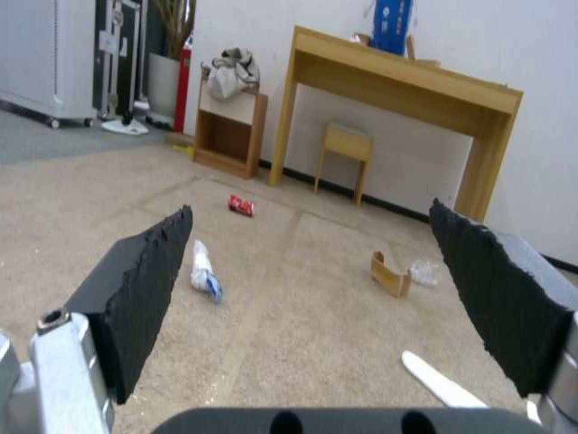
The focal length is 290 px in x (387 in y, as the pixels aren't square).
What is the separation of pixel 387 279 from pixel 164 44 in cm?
283.6

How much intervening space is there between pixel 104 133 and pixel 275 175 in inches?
47.92

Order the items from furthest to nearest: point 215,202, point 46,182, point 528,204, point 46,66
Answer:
point 528,204 > point 46,66 > point 215,202 > point 46,182

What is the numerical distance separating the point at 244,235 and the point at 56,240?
24.23 inches

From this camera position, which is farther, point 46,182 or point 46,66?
point 46,66

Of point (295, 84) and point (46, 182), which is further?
point (295, 84)

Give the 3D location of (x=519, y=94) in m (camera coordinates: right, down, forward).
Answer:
(1.314, -0.521, 1.660)

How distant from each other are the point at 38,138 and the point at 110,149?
1.088 ft

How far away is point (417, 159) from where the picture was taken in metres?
2.262

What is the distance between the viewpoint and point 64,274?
2.390 ft

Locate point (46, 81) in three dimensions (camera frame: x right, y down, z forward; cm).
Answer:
(-148.1, -61.9, 177.4)

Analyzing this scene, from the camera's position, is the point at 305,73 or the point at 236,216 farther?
the point at 305,73

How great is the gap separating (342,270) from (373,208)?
3.835 feet

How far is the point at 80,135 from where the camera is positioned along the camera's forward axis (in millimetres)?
1852

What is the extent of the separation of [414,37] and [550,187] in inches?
50.51

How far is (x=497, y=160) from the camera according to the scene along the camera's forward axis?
1.734 m

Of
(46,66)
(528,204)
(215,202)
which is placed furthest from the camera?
(528,204)

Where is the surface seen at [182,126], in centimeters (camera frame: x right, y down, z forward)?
(-96.6, -60.8, 263.3)

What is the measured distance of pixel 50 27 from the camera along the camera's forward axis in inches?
67.56

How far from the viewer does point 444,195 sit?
89.04 inches

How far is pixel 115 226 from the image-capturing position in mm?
1004

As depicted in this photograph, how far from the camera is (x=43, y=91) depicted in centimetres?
178.7

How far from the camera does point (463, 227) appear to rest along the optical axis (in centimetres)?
10.9
